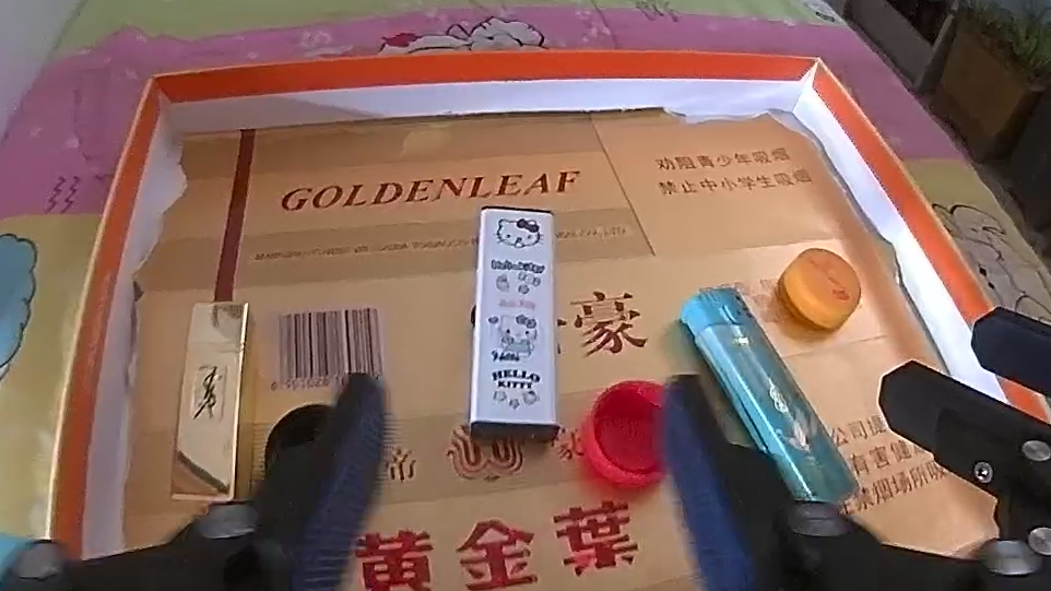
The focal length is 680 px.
Q1. If the robot kept only the left half of the image, would the gold lighter at pixel (205, 393) still be visible?
A1. yes

Q2. With left and right reversed by mistake, which of the gold lighter at pixel (205, 393) or the orange cap at pixel (821, 288) would be picked as 'the one on the left'?
A2. the orange cap

Q3. A curtain drawn sideways across the camera's view hides the orange cap at pixel (821, 288) sooner than the red cap at pixel (627, 434). Was it drawn from the right or left?
A3. right

